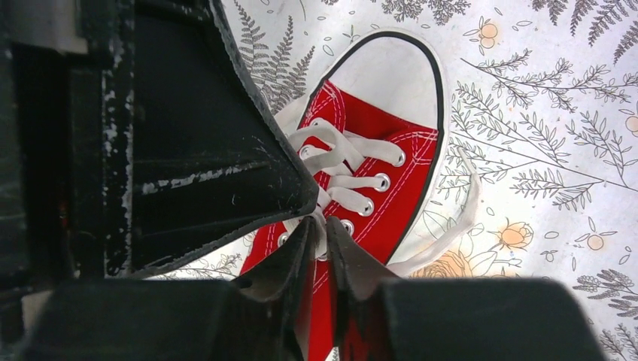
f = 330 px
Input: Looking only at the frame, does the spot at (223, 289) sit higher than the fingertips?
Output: no
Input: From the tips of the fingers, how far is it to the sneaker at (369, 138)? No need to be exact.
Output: ~6 cm
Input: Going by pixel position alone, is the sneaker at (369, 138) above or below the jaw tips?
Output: above
